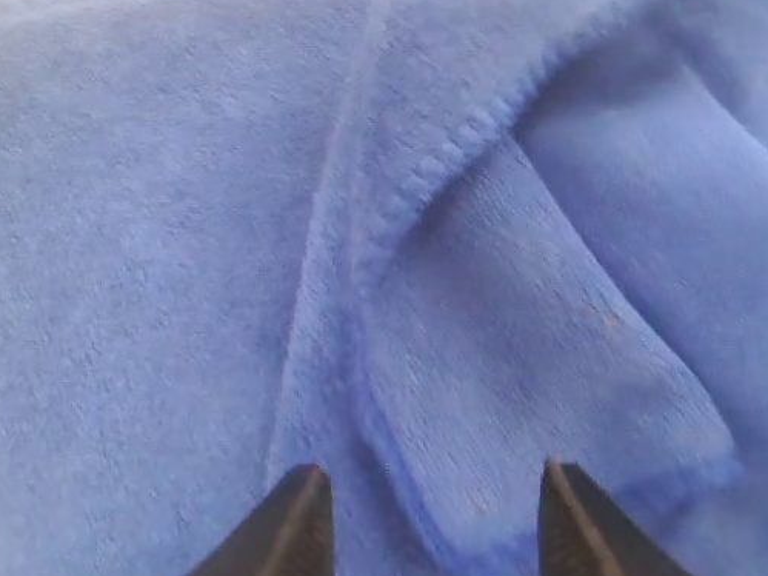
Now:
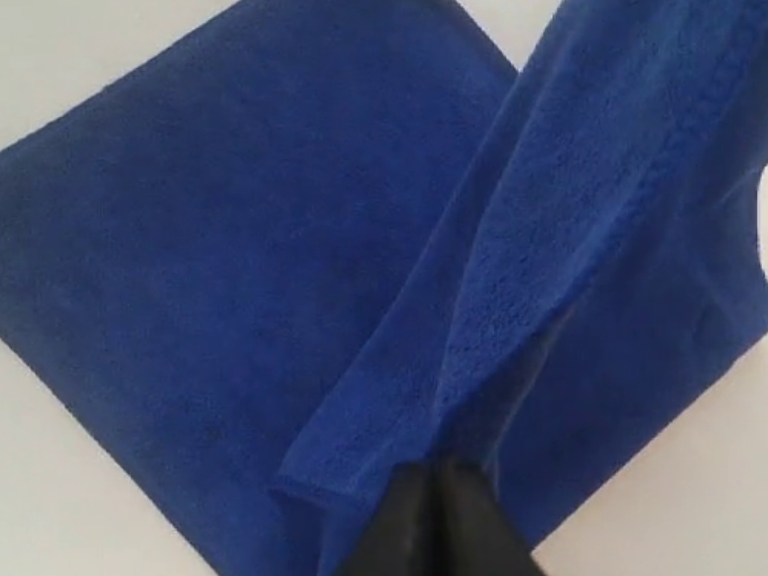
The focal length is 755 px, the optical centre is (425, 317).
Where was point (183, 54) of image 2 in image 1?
out of view
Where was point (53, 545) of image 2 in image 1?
out of view
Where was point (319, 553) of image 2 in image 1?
out of view
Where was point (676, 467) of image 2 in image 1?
out of view
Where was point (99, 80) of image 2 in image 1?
out of view
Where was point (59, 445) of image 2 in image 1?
out of view
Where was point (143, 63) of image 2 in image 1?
out of view
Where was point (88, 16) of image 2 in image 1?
out of view
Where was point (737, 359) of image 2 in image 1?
out of view
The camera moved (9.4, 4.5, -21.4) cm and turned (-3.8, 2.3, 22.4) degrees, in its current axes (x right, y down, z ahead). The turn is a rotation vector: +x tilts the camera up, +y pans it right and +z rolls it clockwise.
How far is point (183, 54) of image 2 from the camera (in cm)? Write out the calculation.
Same point in image 1: out of view, so can't triangulate
Depth by eye ≈ 39.6 cm
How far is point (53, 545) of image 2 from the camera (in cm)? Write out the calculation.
Same point in image 1: out of view, so can't triangulate
Depth by eye ≈ 33.2 cm
